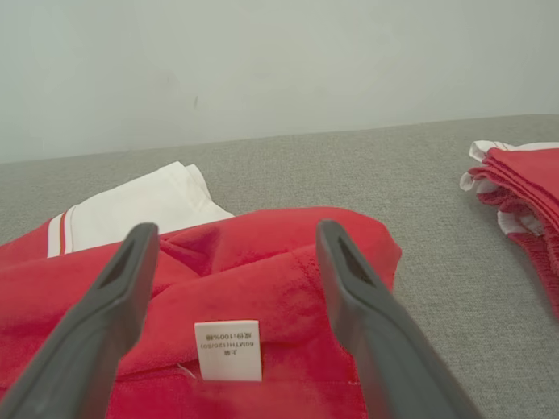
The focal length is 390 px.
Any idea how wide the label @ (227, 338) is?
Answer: Approximately 1.0 in
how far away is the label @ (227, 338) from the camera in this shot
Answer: Approximately 6.4 in
